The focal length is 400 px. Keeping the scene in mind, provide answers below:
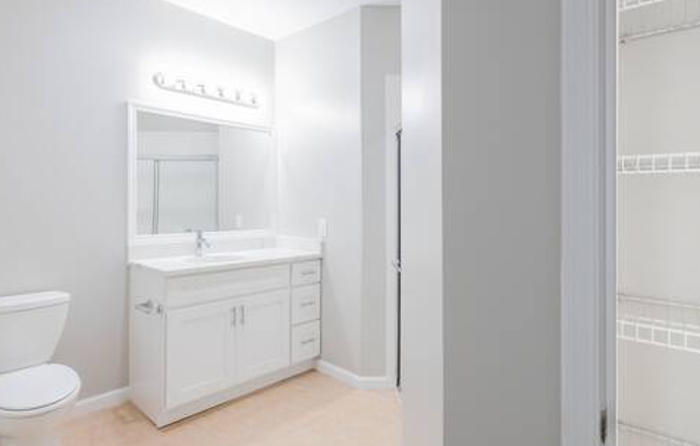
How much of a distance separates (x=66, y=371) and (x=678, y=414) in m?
2.39

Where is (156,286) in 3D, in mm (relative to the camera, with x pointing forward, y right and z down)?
(2282, -1141, 369)

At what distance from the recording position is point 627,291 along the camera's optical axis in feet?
4.06

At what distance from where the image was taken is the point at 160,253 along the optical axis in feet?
8.88

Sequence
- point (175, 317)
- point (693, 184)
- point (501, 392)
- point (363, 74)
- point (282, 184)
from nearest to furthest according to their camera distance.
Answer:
1. point (501, 392)
2. point (693, 184)
3. point (175, 317)
4. point (363, 74)
5. point (282, 184)

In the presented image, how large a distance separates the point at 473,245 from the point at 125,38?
266cm

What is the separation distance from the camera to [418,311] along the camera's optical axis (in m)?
1.12

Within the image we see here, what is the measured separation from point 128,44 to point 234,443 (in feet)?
8.30

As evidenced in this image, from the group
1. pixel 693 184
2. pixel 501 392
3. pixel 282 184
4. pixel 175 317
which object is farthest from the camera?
pixel 282 184

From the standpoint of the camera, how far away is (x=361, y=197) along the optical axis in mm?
2866

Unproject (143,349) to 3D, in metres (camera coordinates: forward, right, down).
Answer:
(2.40, -1.27, 0.77)

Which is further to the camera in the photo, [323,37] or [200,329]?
[323,37]

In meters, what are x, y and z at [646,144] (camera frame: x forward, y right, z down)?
(1.20, 0.84, -0.23)

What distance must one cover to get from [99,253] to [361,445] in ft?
6.33

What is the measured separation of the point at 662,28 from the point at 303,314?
255cm

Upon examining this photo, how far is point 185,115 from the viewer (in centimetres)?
280

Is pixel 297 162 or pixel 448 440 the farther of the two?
pixel 297 162

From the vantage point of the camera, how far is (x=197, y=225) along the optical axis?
9.60ft

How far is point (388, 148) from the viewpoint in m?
2.89

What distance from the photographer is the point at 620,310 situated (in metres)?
1.26

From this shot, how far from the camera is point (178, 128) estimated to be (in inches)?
109

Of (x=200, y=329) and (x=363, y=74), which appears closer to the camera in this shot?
(x=200, y=329)

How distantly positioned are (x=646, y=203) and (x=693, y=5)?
1.78ft
